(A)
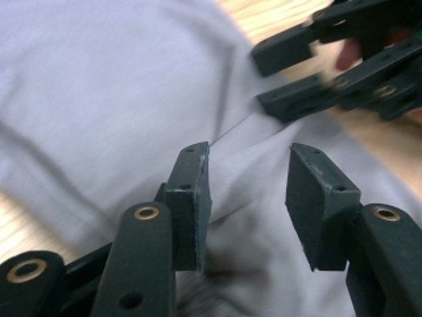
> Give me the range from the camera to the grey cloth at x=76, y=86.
16 cm, roughly.
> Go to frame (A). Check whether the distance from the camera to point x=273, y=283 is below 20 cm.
Yes
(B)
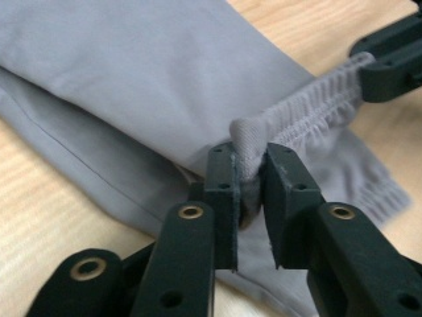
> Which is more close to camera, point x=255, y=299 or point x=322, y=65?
The nearer one is point x=255, y=299.
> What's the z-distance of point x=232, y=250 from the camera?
I'd estimate 8 cm.
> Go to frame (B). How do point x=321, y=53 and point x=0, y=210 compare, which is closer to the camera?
Point x=0, y=210 is closer to the camera.
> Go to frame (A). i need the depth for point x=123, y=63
Estimated at 18 cm.
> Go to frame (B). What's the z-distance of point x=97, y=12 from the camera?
Point x=97, y=12 sits about 21 cm away.
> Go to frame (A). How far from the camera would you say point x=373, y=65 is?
It's 14 cm away.
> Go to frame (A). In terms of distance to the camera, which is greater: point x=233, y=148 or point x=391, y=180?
point x=391, y=180
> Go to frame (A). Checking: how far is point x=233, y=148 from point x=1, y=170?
It comes to 11 cm.
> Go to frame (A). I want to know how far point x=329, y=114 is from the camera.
Approximately 20 cm.
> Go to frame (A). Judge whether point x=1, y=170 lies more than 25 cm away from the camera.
No
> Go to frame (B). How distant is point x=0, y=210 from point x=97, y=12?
Estimated: 15 cm.
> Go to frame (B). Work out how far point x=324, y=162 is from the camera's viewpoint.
It's 18 cm away.
